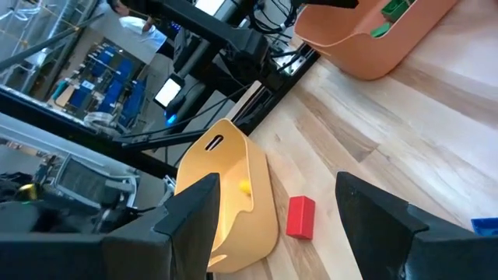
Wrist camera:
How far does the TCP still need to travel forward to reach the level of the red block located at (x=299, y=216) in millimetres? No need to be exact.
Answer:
224
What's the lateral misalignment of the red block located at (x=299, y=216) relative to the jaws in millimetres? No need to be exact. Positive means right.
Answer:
62
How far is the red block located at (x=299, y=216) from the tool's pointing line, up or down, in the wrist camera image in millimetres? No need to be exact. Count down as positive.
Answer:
187
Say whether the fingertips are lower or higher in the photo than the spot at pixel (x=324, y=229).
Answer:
higher
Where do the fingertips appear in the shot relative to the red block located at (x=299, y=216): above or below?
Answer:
above
